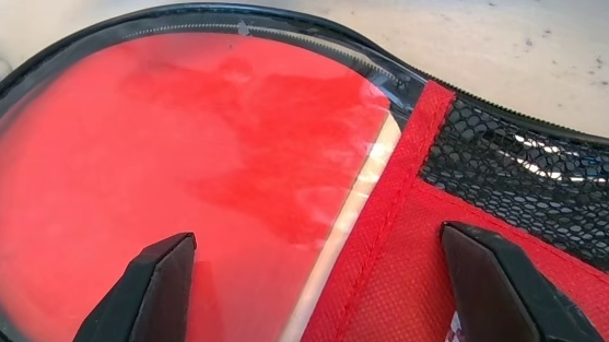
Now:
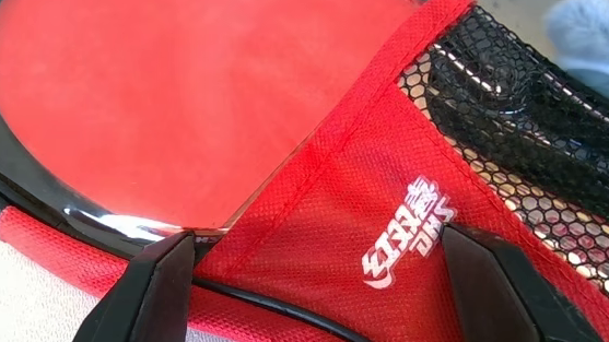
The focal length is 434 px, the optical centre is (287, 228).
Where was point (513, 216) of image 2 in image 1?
hidden
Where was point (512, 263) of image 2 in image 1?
on the gripper
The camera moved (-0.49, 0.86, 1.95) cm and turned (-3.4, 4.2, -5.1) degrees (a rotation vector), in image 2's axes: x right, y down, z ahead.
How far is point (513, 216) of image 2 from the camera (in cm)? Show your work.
Match in image 1: hidden, so can't triangulate
Estimated depth ≈ 12.1 cm
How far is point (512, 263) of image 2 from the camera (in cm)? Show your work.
Match in image 1: it moves with the camera, so can't triangulate
Estimated depth ≈ 9.1 cm
